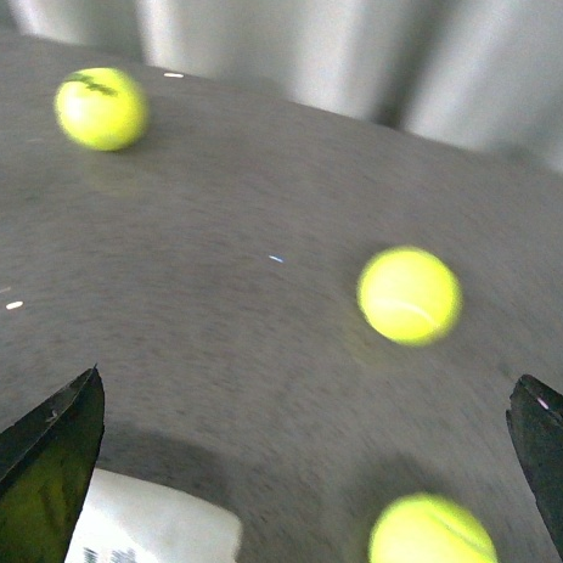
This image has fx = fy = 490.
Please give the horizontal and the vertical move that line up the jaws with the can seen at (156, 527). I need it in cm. Left: 6.0 cm, down: 15.9 cm.
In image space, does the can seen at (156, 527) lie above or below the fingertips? Below.
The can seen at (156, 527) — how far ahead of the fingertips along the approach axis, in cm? 7.0 cm.
